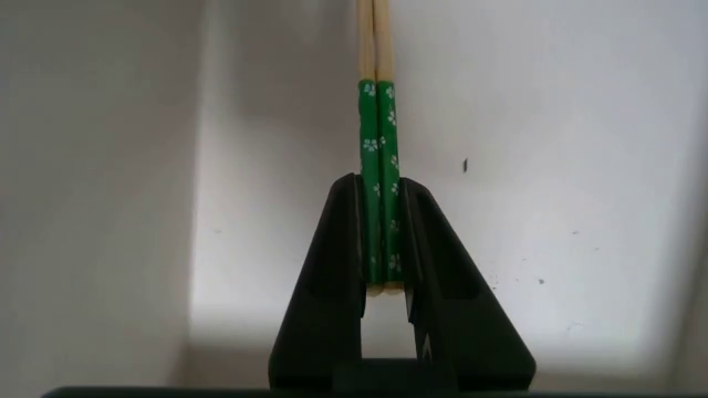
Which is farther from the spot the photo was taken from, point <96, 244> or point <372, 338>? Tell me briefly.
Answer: I'd go with point <372, 338>.
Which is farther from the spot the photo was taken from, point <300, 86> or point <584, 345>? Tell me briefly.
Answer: I'd go with point <584, 345>.
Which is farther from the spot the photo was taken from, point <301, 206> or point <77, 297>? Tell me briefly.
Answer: I'd go with point <301, 206>.
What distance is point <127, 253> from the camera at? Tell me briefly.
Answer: 15.7 centimetres, roughly.
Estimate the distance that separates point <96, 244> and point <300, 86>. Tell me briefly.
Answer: Straight line: 13.0 centimetres.
